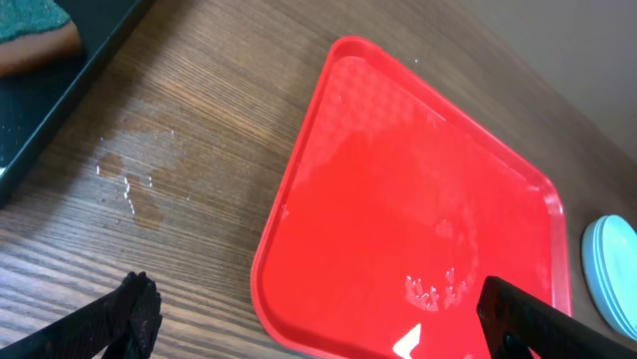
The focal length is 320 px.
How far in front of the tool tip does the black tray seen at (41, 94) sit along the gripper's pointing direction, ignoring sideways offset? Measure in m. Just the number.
0.126
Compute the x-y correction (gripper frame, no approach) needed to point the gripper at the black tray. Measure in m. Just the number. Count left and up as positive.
[0.168, 0.034]
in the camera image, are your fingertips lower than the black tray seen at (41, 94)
yes
